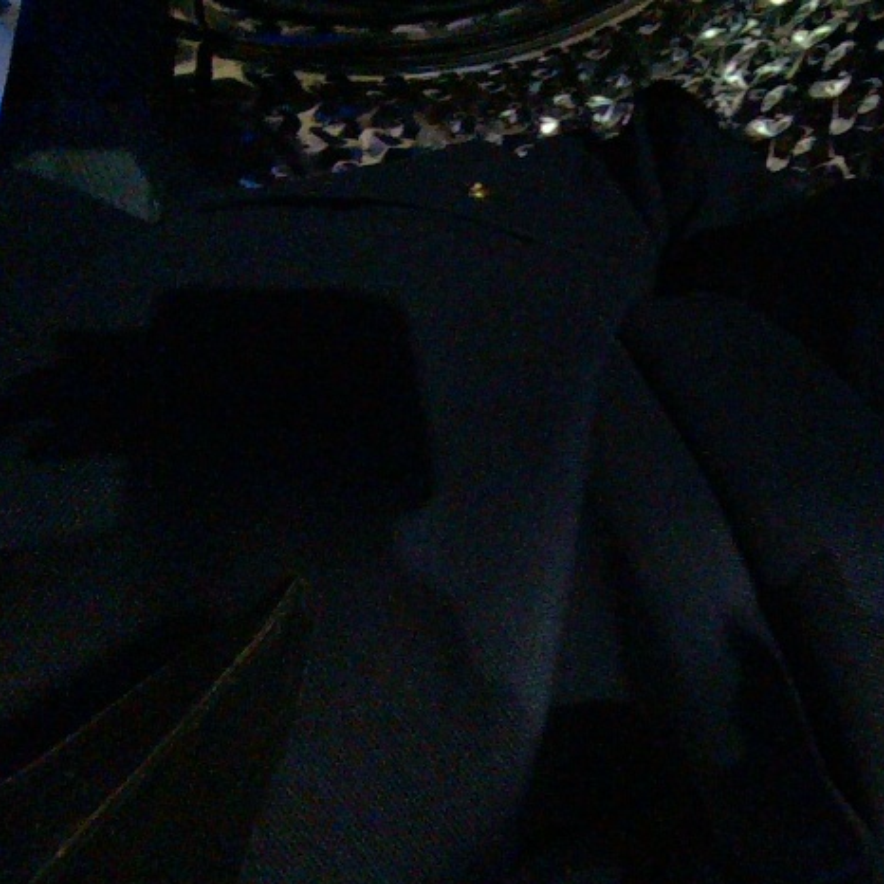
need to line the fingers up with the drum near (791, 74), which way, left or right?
right

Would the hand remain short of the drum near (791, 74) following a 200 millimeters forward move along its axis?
yes

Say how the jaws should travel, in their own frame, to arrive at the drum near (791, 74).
right by 117 millimeters / up by 49 millimeters / forward by 352 millimeters

